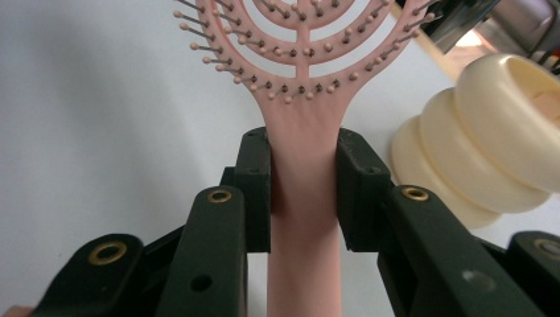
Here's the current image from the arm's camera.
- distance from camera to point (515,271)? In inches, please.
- 2.4 inches.
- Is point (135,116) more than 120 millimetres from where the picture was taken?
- Yes.
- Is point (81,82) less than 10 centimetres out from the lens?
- No.
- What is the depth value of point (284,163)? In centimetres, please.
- 9.3 centimetres.
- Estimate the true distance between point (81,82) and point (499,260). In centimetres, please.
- 21.0 centimetres.
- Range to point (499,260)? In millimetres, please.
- 65 millimetres.
